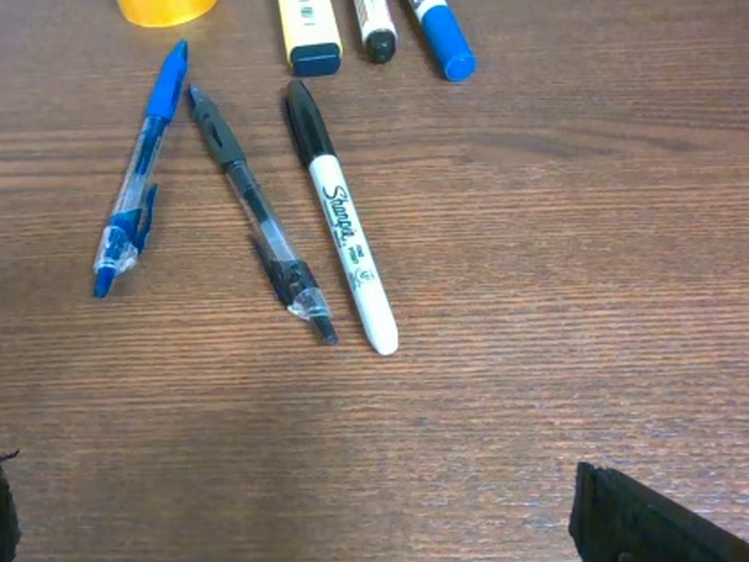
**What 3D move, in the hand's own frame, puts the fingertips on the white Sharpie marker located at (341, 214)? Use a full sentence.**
Seen from the gripper's frame, the fingertips reach the white Sharpie marker located at (341, 214) by moving 1.5 cm right, 0.3 cm up and 13.9 cm forward.

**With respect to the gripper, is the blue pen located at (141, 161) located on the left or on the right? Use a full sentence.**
Relative to the end effector, the blue pen located at (141, 161) falls on the left.

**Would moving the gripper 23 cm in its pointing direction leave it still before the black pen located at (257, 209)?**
Nope

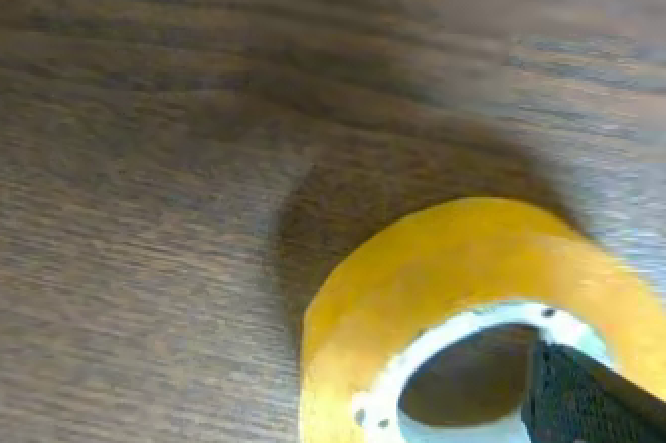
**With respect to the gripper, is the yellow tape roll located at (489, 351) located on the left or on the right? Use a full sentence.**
Relative to the end effector, the yellow tape roll located at (489, 351) falls on the right.

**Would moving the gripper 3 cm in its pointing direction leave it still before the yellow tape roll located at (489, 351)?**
Nope

